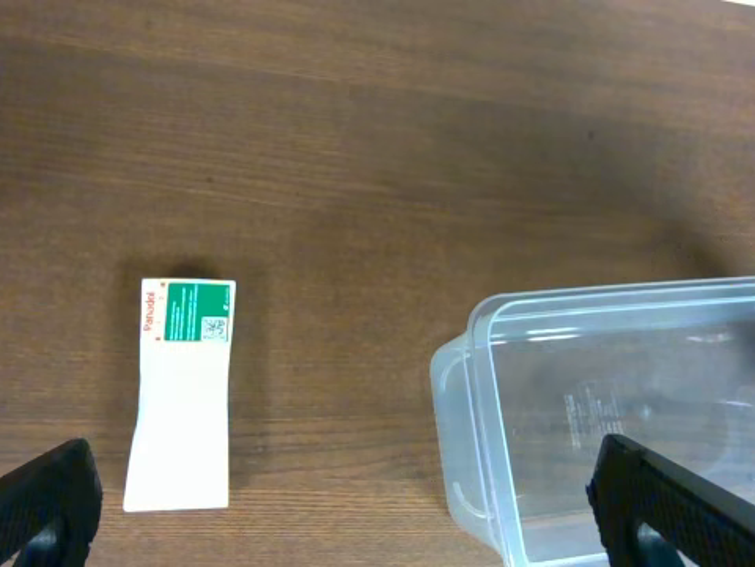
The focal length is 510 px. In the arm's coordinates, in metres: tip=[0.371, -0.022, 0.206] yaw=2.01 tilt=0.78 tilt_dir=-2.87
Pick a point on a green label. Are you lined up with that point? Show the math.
Green label: pixel (197, 300)
Where the gripper would land if lowered straight down: (286, 452)
Offset right in the picture ≈ -0.054 m
Offset up in the picture ≈ 0.081 m
Picture right, in the arm's axes = (cos(yaw), sin(yaw)) = (cos(2.01), sin(2.01)) = (-0.425, 0.905)
Picture up, in the arm's axes = (-sin(yaw), cos(yaw)) = (-0.905, -0.425)
Move = offset right × picture right + offset up × picture up = -0.054 × (-0.425, 0.905) + 0.081 × (-0.905, -0.425) = (-0.050, -0.083) m
Goal = tip + move = (0.371, -0.022) + (-0.050, -0.083) = (0.321, -0.105) m
Distance to move = √((-0.050)² + (-0.083)²) = 0.097 m
Lined up (within 0.02 m)? 0.097 ≥ 0.02, so no
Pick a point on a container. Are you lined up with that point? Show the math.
Container: pixel (672, 364)
Where the gripper would land if lowered straight down: (286, 452)
Offset right in the picture ≈ 0.270 m
Offset up in the picture ≈ 0.060 m
Picture right, in the arm's axes = (cos(yaw), sin(yaw)) = (cos(2.01), sin(2.01)) = (-0.425, 0.905)
Picture up, in the arm's axes = (-sin(yaw), cos(yaw)) = (-0.905, -0.425)
Move = offset right × picture right + offset up × picture up = 0.270 × (-0.425, 0.905) + 0.060 × (-0.905, -0.425) = (-0.169, 0.219) m
Goal = tip + move = (0.371, -0.022) + (-0.169, 0.219) = (0.202, 0.197) m
Distance to move = √((-0.169)² + 0.219²) = 0.277 m
Lined up (within 0.02 m)? 0.277 ≥ 0.02, so no
